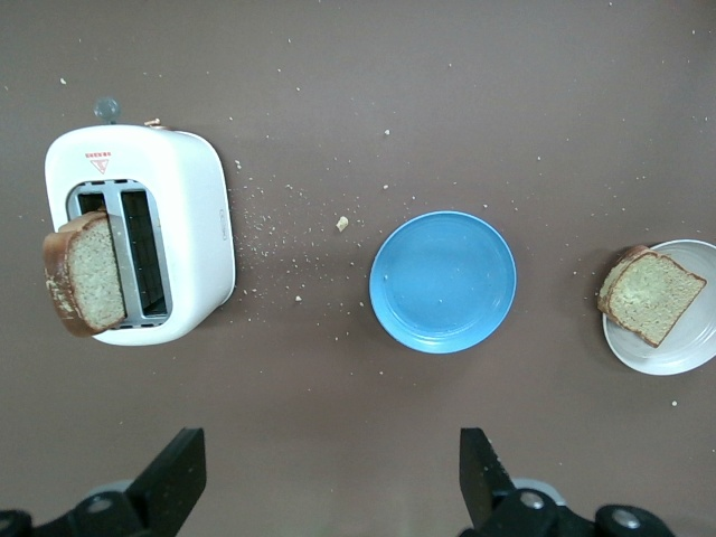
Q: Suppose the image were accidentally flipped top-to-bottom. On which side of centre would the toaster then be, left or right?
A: left
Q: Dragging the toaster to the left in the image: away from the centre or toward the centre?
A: away from the centre
